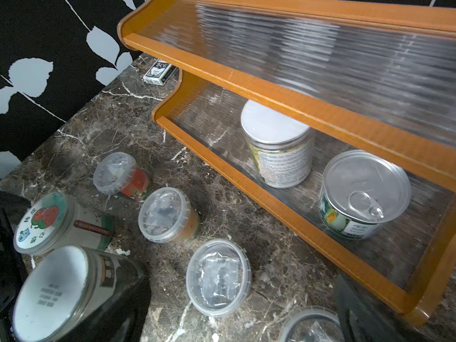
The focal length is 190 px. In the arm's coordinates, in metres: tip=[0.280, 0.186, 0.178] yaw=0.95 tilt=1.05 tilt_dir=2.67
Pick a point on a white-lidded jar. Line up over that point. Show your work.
White-lidded jar: at (58, 222)
Spot straight below the gripper: (274, 298)
Gap right in the image ≈ -0.276 m
Gap up in the image ≈ 0.080 m
Image right, in the arm's axes = (cos(yaw), sin(yaw)) = (cos(0.95), sin(0.95)) = (0.582, 0.813)
Image up, in the arm's axes = (-sin(yaw), cos(yaw)) = (-0.813, 0.582)
Move = gap right × image right + gap up × image up = -0.276 × (0.582, 0.813) + 0.080 × (-0.813, 0.582) = (-0.226, -0.178) m
Target = tip + move = (0.280, 0.186) + (-0.226, -0.178) = (0.054, 0.008) m
Distance to move = √((-0.226)² + (-0.178)²) = 0.288 m
Lined up to begin with (within 0.02 m)? 0.288 ≥ 0.02, so no
